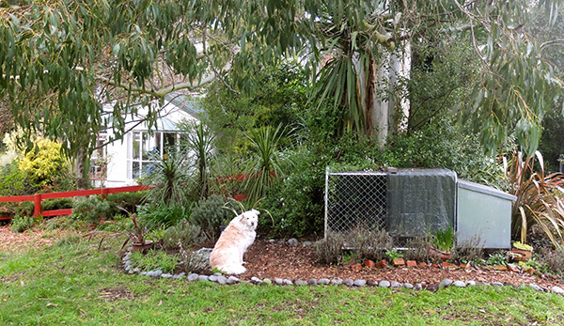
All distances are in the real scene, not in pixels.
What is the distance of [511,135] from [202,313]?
15.9ft

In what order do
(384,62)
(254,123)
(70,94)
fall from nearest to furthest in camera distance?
(70,94)
(384,62)
(254,123)

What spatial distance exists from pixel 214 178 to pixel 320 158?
2.21m

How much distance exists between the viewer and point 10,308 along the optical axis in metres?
4.15

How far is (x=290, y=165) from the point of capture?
759 centimetres

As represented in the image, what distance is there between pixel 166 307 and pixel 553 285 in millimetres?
4130

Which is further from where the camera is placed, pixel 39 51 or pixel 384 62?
pixel 384 62

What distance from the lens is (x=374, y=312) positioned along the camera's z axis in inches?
154

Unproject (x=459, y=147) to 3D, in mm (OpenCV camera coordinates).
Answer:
(2527, -214, 6082)

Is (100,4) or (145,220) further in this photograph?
(145,220)

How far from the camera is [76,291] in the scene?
464 cm

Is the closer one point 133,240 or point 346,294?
point 346,294

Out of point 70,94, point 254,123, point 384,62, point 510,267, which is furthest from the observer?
point 254,123

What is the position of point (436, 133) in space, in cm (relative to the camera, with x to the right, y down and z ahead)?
(221, -42, 610)

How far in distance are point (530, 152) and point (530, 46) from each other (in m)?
0.99

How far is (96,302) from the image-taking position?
4.26 metres

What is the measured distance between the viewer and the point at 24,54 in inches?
145

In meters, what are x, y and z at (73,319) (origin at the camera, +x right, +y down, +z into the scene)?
(-1.88, 1.42, 3.85)

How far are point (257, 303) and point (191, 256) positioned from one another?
1.41 meters

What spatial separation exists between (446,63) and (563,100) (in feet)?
5.47

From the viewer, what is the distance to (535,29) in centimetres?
922

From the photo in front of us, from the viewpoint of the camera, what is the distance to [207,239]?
6.72 meters

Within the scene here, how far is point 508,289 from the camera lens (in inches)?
174
